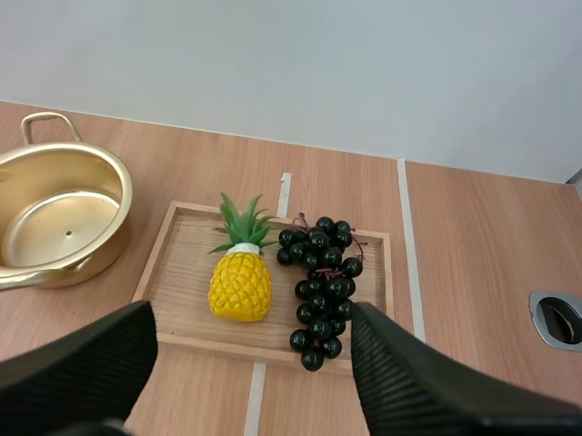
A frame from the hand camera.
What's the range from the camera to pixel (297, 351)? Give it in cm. 33.3
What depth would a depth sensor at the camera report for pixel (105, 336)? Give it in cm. 8.7
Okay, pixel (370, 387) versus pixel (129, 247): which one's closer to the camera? pixel (370, 387)
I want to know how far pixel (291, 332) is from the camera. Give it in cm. 35.7
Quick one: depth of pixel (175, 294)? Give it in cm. 36.5
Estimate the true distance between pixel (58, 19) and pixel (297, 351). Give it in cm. 45.0
